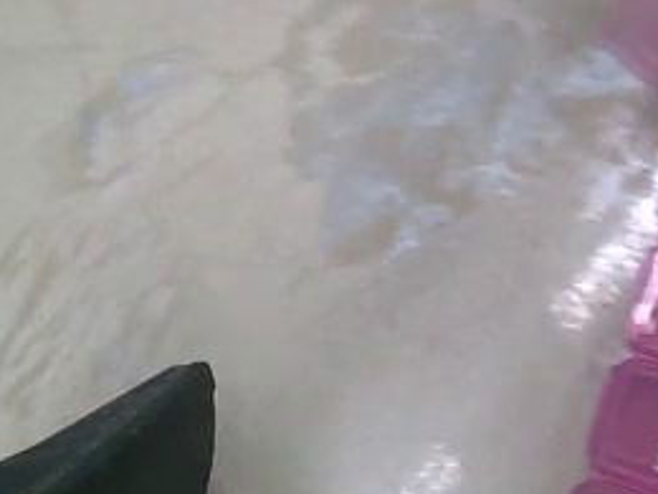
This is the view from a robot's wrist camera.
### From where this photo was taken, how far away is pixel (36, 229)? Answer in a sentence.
From the viewpoint of this photo, pixel (36, 229) is 302 millimeters away.

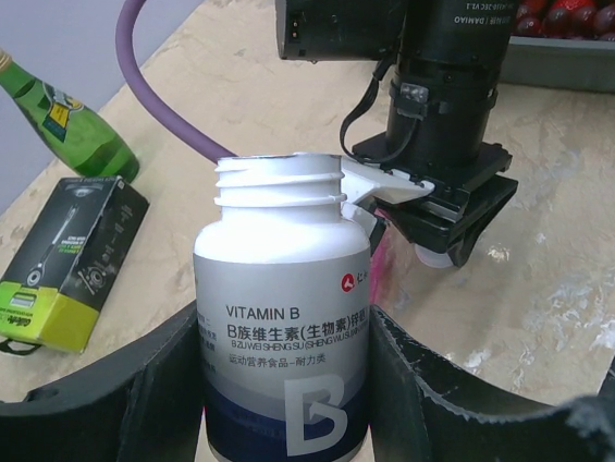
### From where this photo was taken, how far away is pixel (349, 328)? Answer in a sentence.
From the viewpoint of this photo, pixel (349, 328) is 112 millimeters away.

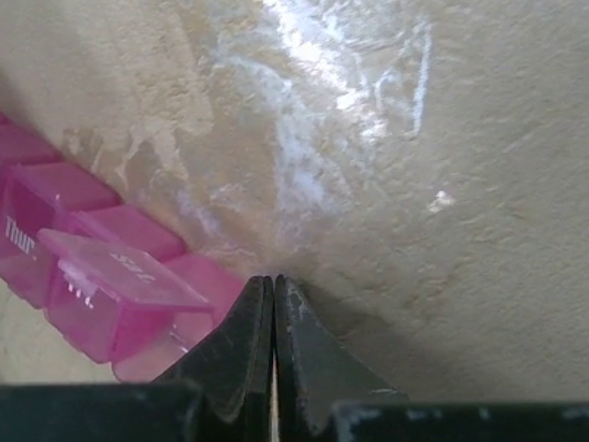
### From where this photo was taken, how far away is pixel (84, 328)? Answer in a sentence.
From the viewpoint of this photo, pixel (84, 328) is 150 millimeters away.

